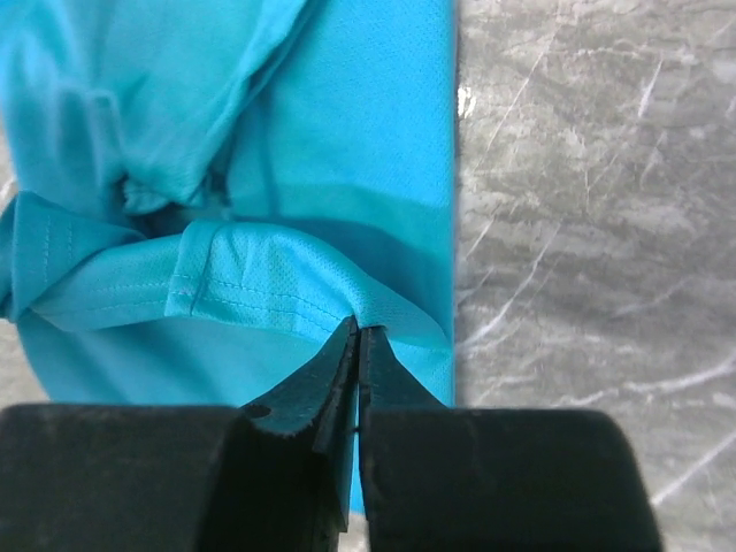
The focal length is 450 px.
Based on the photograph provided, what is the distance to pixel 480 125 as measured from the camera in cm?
16.8

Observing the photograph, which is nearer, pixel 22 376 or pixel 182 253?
pixel 182 253

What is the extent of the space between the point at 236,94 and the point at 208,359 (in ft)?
0.426

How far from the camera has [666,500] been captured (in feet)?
0.619

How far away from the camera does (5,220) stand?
18.4 centimetres

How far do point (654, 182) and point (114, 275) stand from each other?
213 mm

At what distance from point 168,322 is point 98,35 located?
5.19 inches

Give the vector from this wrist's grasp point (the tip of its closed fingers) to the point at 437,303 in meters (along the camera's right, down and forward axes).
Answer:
(0.030, -0.006, 0.037)

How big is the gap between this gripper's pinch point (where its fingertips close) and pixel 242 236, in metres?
0.061

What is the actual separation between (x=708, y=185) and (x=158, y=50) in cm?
21.3

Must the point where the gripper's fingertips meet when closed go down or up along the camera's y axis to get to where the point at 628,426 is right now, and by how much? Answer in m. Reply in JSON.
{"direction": "down", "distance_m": 0.044}

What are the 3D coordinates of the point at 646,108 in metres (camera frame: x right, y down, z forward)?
(0.090, -0.055, 0.150)

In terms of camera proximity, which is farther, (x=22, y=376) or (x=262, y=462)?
(x=22, y=376)

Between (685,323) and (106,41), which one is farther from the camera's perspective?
(106,41)

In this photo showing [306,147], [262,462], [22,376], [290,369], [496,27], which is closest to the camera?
[262,462]

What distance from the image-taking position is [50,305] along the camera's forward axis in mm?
199

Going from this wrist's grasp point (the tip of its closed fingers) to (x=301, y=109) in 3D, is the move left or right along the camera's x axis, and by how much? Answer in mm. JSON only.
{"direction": "left", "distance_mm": 25}

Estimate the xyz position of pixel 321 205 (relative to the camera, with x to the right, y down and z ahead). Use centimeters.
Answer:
(-2.4, -2.9, 19.1)

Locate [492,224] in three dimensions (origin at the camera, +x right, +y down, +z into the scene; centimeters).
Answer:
(4.5, -1.9, 17.8)

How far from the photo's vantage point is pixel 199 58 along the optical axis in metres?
0.177

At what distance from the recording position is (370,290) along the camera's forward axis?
0.154 m

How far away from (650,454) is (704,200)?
0.105m

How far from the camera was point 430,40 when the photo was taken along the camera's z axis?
15.9cm

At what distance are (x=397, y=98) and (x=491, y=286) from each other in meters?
0.083

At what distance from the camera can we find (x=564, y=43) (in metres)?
0.151

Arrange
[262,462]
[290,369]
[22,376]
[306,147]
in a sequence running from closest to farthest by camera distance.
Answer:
1. [262,462]
2. [306,147]
3. [290,369]
4. [22,376]

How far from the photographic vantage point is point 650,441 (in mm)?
183
